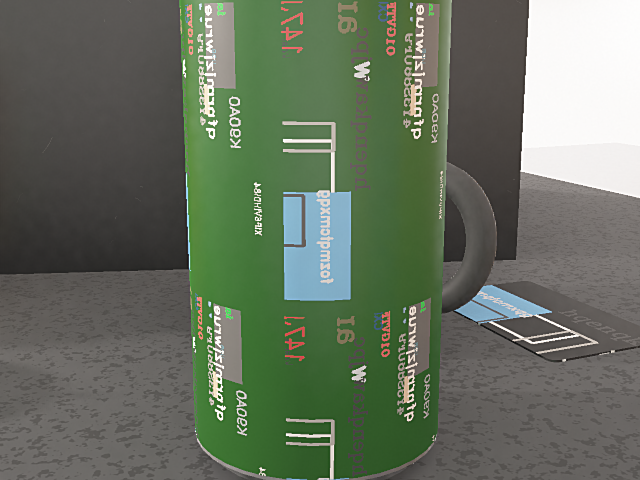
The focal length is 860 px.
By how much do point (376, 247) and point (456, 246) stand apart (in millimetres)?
236

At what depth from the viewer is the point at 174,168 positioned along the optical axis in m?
0.401

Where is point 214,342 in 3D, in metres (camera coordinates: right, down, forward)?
(-0.026, 0.025, 0.209)

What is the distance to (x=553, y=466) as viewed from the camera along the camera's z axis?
0.222 m

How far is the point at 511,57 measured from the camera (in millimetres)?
406

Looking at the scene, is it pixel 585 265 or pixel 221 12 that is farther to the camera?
pixel 585 265

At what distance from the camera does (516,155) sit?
417mm

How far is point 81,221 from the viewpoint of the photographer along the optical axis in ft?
1.318

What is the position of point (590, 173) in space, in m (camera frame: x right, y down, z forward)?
(1.541, -0.379, 4.916)

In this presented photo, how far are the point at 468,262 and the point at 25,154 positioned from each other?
0.218 m

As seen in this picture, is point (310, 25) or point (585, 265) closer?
point (310, 25)

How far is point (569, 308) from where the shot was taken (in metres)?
0.349

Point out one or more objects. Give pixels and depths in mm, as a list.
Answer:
- card (549, 322): 332 mm

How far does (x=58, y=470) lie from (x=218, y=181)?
3.45 inches

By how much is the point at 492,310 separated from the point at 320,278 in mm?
169

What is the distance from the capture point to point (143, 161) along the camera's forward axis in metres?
0.399

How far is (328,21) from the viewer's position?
18.1 centimetres

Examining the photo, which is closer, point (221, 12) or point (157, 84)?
point (221, 12)
